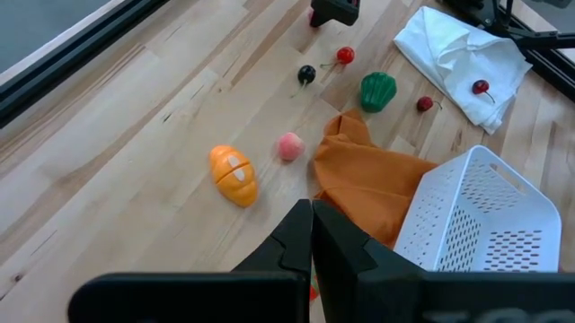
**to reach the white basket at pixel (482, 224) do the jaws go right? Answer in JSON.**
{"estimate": true}

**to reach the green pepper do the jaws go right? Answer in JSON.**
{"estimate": true}

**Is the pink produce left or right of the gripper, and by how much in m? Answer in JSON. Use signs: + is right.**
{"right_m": -0.007}

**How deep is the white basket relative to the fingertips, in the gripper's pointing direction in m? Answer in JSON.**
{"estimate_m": 0.264}

